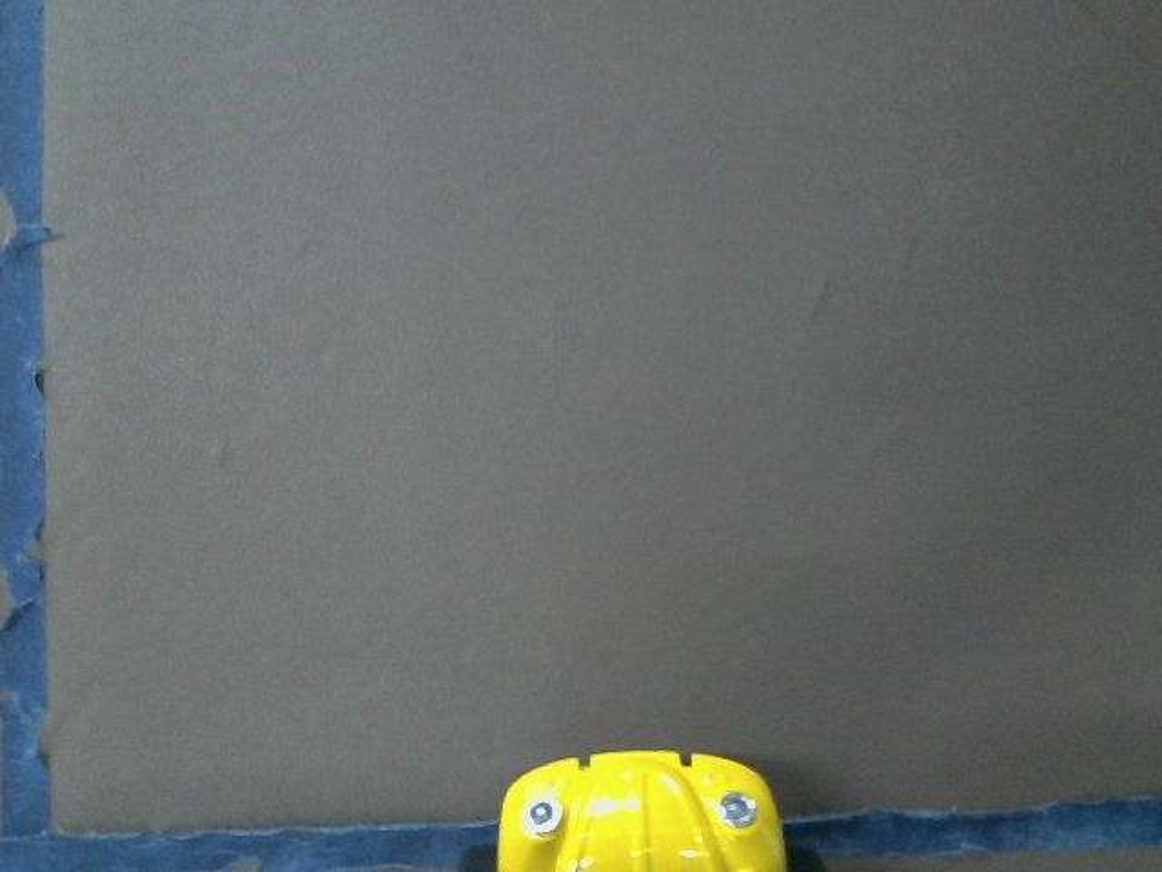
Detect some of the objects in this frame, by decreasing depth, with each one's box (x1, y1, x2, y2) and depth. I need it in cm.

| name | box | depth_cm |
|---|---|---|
| blue masking tape | [0, 0, 49, 836] | 17.1 |
| blue masking tape | [0, 798, 1162, 872] | 16.5 |
| yellow toy car | [497, 750, 786, 872] | 13.3 |

